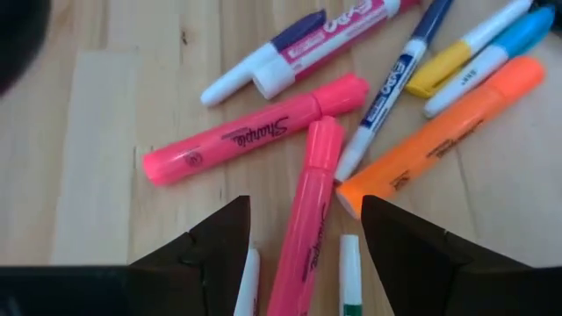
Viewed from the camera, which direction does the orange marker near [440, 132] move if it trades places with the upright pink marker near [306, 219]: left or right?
left

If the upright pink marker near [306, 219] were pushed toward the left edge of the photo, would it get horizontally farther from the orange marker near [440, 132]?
yes

